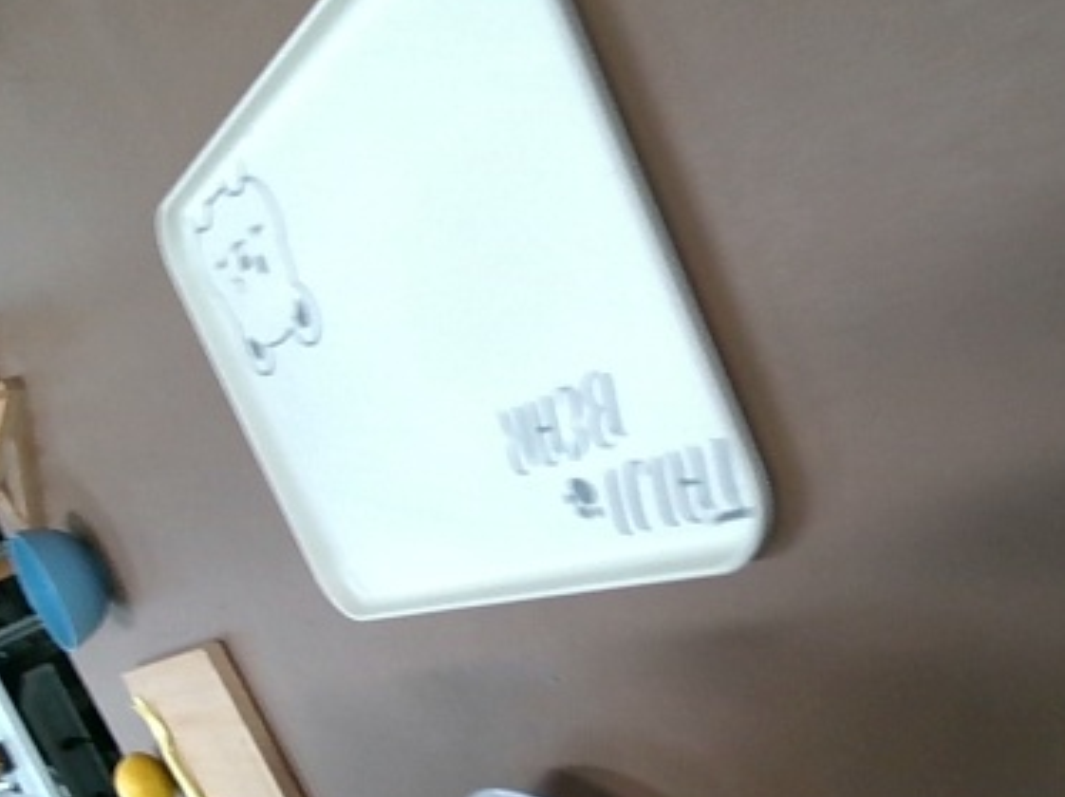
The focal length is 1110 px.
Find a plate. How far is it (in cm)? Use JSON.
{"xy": [417, 251], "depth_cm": 47.9}
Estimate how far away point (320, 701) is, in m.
0.812
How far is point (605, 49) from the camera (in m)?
0.362
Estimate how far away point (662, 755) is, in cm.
50.9
